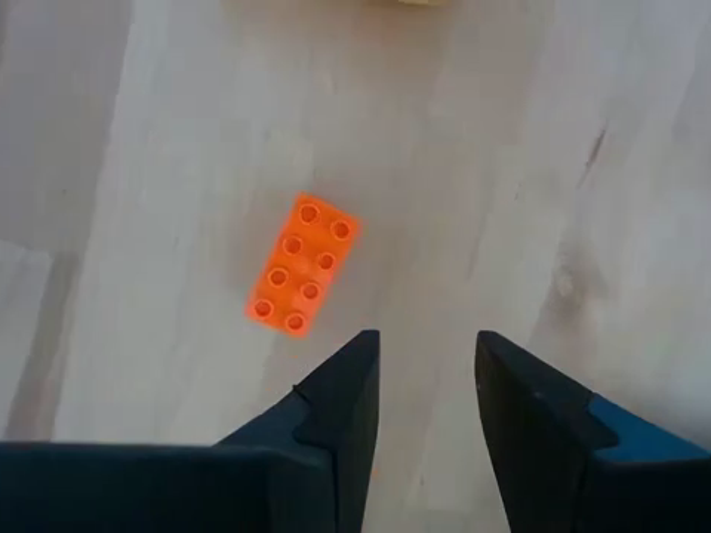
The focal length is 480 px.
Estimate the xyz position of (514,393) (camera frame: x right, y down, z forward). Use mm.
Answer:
(26, 21, 77)

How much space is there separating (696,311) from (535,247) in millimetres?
121

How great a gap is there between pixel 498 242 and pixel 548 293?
0.045 metres

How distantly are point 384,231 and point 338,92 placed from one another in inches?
2.89

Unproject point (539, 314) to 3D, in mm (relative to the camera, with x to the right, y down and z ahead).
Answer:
(108, 28, 273)

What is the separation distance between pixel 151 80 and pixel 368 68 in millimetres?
102

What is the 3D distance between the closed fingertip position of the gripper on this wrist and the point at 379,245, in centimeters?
14.9

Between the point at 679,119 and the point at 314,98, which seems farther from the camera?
the point at 679,119

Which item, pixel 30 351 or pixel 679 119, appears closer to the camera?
pixel 30 351

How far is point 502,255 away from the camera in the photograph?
0.264 m

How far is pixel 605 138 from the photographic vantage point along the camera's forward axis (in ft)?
0.854

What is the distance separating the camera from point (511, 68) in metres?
0.247

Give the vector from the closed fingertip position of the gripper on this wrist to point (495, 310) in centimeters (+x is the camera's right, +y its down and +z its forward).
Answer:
(6.3, 0.5, 16.1)

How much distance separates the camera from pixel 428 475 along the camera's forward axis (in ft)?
0.922

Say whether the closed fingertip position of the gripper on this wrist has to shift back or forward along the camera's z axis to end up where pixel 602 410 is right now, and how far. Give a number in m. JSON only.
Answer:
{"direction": "back", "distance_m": 0.043}

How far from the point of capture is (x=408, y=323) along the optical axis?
26.3cm

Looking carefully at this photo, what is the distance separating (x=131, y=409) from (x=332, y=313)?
11.4 centimetres

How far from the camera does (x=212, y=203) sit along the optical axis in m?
0.239

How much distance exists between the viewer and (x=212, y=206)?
0.239 metres

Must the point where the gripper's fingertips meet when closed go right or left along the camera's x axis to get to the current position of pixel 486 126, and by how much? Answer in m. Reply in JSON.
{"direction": "right", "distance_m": 0.053}

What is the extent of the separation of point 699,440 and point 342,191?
0.289 metres

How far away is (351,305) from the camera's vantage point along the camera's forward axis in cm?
25.7

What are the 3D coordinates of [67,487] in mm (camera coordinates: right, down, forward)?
(-22, 17, 37)

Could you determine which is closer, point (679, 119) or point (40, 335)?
point (40, 335)

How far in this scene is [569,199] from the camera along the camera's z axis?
26.4cm
